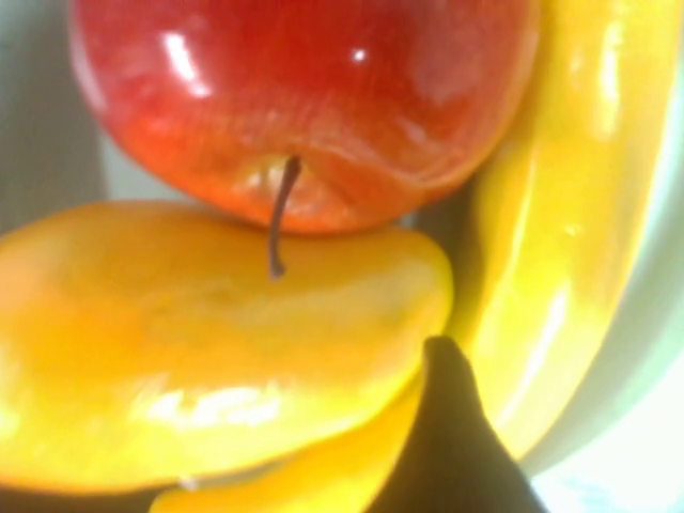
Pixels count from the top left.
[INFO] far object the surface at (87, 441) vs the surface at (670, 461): The surface at (670, 461).
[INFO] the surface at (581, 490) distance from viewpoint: 203 mm.
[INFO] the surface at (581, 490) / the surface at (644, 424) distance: 28 mm.
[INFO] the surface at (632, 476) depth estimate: 200 mm.
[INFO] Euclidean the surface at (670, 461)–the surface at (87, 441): 167 mm.
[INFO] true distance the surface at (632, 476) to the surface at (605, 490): 9 mm.
